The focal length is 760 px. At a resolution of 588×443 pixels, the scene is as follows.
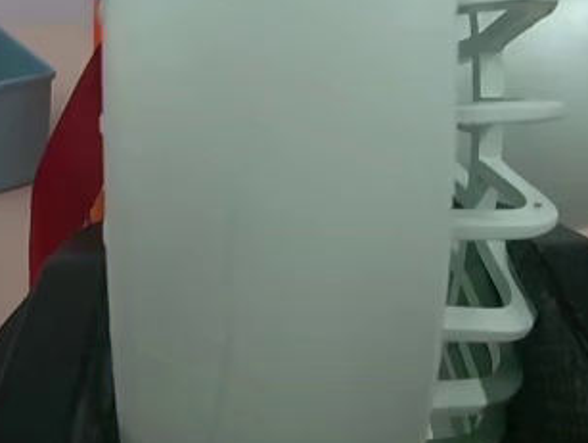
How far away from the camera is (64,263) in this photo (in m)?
0.074

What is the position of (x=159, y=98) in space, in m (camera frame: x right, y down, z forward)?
(-0.010, -0.009, 0.056)

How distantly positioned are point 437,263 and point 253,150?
0.017 m

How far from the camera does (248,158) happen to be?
5.7 cm

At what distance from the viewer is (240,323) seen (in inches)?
2.29

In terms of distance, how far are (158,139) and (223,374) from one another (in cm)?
1.9

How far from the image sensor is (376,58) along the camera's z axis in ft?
0.189

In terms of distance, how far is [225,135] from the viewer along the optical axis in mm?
57

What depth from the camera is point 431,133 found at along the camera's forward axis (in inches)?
2.28

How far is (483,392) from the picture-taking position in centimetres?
7.3

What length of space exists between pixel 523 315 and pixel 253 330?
2.8 centimetres

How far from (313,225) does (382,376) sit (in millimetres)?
13

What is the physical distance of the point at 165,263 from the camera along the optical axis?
0.057 m

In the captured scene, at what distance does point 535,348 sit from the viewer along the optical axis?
0.073 meters

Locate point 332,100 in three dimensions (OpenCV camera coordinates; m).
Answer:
(0.003, -0.009, 0.057)

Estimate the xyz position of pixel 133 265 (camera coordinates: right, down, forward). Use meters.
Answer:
(-0.012, 0.003, 0.057)
